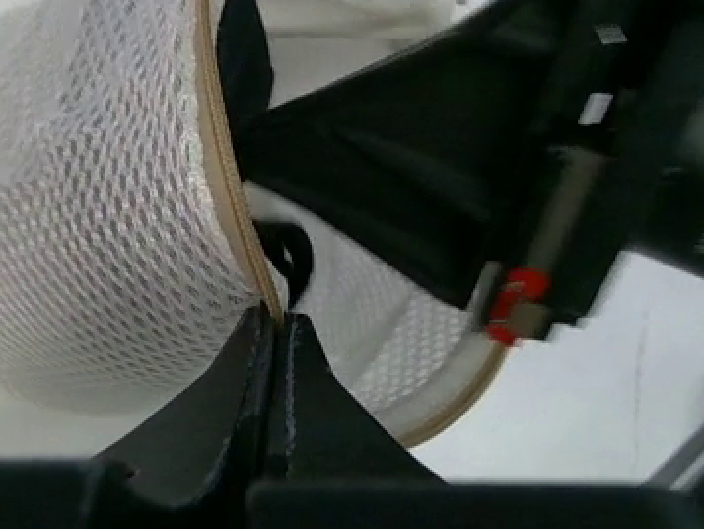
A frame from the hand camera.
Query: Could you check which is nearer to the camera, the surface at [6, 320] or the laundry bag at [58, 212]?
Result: laundry bag at [58, 212]
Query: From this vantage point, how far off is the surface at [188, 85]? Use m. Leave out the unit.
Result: 0.142
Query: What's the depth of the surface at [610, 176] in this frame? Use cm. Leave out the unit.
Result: 15.3
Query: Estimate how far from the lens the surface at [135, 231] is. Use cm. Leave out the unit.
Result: 15.3
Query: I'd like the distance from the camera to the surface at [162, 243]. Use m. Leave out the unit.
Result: 0.150
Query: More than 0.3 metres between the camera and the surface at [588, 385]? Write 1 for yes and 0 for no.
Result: 1
